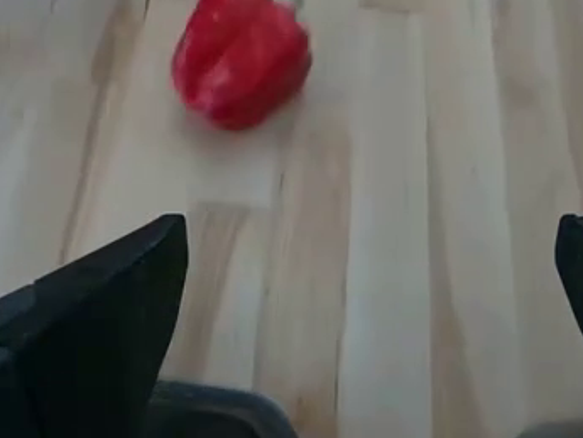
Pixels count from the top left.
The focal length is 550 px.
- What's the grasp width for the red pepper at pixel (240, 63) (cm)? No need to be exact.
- Roughly 6 cm
